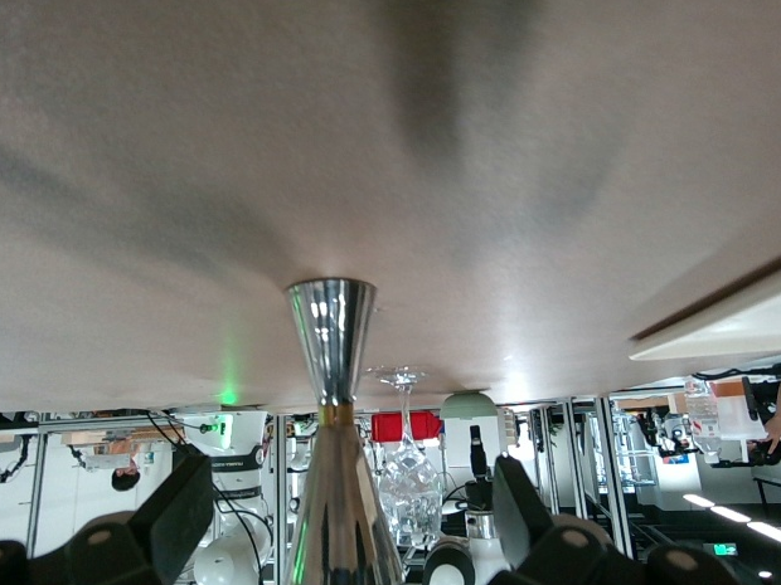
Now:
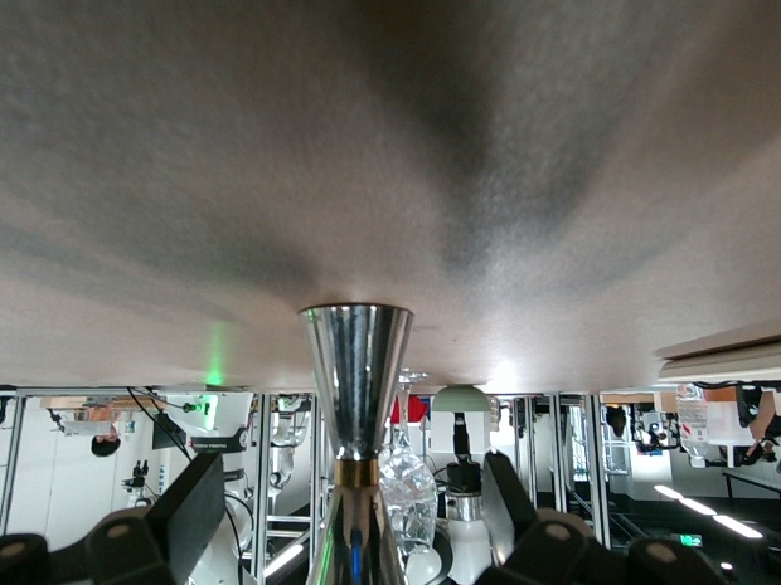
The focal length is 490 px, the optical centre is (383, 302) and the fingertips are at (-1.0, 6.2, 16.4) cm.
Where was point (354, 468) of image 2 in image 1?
[333, 412]
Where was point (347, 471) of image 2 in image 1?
[326, 415]
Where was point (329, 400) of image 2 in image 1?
[311, 361]
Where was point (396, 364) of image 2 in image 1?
[363, 329]
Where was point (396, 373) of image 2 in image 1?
[365, 336]
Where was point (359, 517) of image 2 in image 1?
[336, 460]
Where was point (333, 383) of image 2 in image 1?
[314, 346]
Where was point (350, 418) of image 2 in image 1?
[328, 371]
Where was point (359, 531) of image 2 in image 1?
[335, 473]
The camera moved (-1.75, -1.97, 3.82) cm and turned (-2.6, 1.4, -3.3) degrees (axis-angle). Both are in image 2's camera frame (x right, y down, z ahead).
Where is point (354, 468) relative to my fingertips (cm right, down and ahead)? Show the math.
Match in image 1: (333, 412)
Lens distortion: small
With the camera's turn undone = (333, 412) rotated by (2.6, -1.4, 3.3) degrees = (316, 386)
Parallax in y = 386 - 468 = -82 px
Pixels from centre = 386 - 302 = 84 px
Depth = (focal length · move down - pixels from centre · move ahead) / parallax = (490 · (-1.97) - 84 · 3.82) / (-82) = (-965.3 - 320.88) / (-82) = -1286.18 / (-82) = 15.7 cm
Right of the camera = (x - centre x) · depth / focal length = (354 - 383) · 15.7 / 490 = -0.9 cm
Down from the camera = (y - centre y) · depth / focal length = (468 - 302) · 15.7 / 490 = 5.3 cm
Offset = (right, down, depth) - fingertips = (-0.9, 5.3, 15.7) - (-1.0, 6.2, 16.4) = (0.1, -0.9, -0.7) cm
Would closing now pinch that exact spot? yes
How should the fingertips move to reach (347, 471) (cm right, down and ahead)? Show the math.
Match in image 1: (326, 415)
Lens distortion: small
With the camera's turn undone = (326, 415) rotated by (2.6, -1.4, 3.3) degrees = (309, 388)
Parallax in y = 388 - 471 = -83 px
Pixels from centre = 388 - 302 = 86 px
Depth = (focal length · move down - pixels from centre · move ahead) / parallax = (490 · (-1.97) - 86 · 3.82) / (-83) = (-965.3 - 328.52) / (-83) = -1293.82 / (-83) = 15.6 cm
Right of the camera = (x - centre x) · depth / focal length = (347 - 383) · 15.6 / 490 = -1.1 cm
Down from the camera = (y - centre y) · depth / focal length = (471 - 302) · 15.6 / 490 = 5.4 cm
Offset = (right, down, depth) - fingertips = (-1.1, 5.4, 15.6) - (-1.0, 6.2, 16.4) = (-0.1, -0.8, -0.8) cm
Would closing now pinch that exact spot? yes
